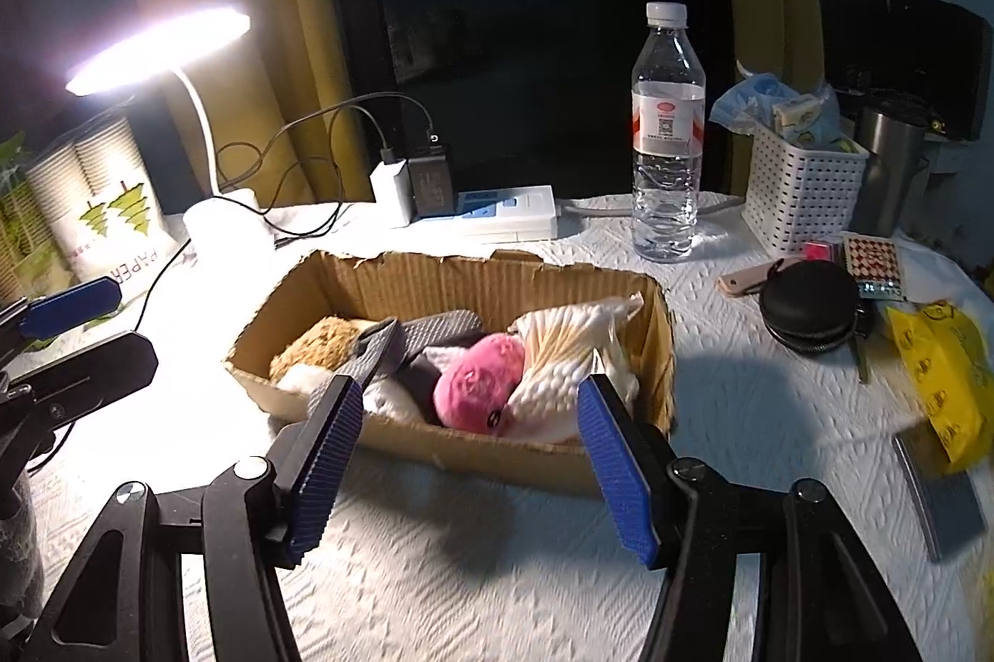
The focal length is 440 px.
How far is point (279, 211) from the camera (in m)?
0.55
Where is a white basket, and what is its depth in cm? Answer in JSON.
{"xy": [799, 193], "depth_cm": 30.6}
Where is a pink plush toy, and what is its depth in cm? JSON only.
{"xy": [469, 397], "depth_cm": 21.3}
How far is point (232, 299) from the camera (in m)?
0.41
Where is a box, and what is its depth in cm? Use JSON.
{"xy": [509, 284], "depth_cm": 29.8}
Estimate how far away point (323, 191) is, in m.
0.68
